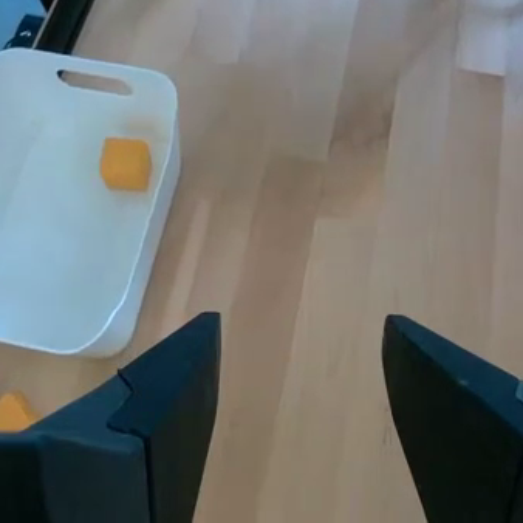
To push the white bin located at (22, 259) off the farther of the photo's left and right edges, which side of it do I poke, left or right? Left.
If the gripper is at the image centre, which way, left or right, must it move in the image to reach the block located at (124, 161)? Left.
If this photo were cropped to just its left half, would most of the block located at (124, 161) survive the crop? Yes.
